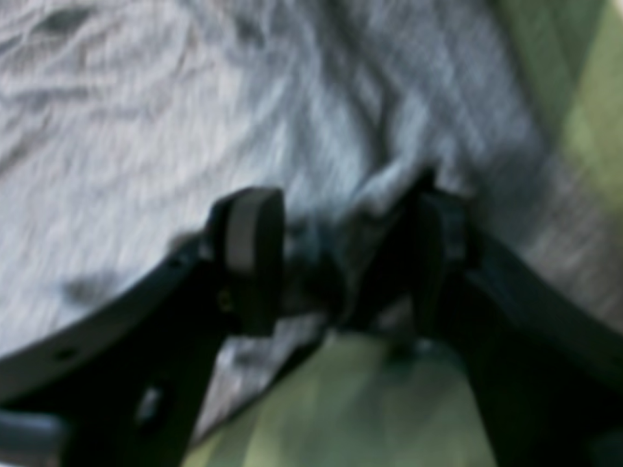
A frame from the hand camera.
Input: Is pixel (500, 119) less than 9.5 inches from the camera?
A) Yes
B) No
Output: A)
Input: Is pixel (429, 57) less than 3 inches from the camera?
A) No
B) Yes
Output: A)
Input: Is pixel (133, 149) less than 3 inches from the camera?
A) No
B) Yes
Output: A)
